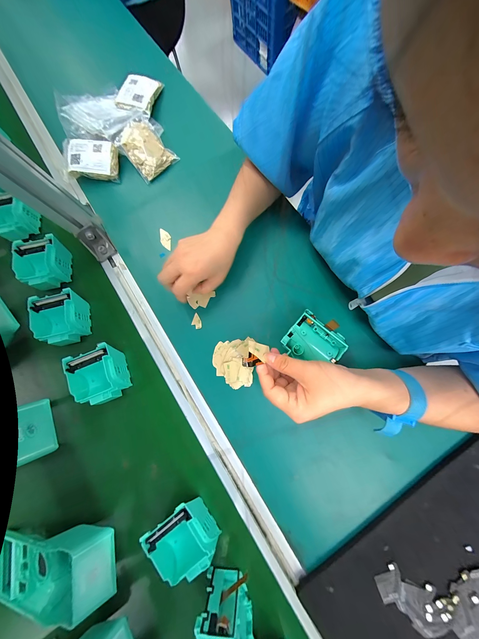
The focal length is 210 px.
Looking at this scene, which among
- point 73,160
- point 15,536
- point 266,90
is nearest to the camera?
point 266,90

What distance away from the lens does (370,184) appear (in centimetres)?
19.7

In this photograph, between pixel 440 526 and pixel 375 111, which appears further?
pixel 440 526

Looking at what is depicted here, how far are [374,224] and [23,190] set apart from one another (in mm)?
421

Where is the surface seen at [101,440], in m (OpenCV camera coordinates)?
(-0.217, 0.191, 0.334)

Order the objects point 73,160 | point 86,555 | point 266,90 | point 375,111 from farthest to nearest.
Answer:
1. point 73,160
2. point 86,555
3. point 266,90
4. point 375,111

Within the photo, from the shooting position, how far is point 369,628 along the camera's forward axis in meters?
0.252

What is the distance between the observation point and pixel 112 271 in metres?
0.375

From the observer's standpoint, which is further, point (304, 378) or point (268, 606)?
point (268, 606)

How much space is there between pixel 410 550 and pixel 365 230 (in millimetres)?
391

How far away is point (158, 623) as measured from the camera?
297mm

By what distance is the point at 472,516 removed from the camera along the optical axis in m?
0.264

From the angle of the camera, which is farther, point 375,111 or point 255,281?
point 255,281

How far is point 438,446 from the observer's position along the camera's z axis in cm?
28.5

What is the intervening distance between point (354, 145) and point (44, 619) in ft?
2.088

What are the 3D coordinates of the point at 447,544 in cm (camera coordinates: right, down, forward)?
(25.6, 27.7, 26.1)

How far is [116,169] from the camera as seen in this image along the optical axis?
1.293 ft

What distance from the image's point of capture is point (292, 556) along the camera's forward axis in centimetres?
27.8

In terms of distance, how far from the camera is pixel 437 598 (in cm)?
25.3

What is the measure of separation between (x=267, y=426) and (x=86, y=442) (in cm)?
28.9

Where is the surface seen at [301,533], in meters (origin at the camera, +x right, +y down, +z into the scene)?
(0.082, 0.284, 0.282)

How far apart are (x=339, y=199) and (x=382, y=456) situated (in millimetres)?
336

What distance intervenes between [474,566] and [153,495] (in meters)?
0.413
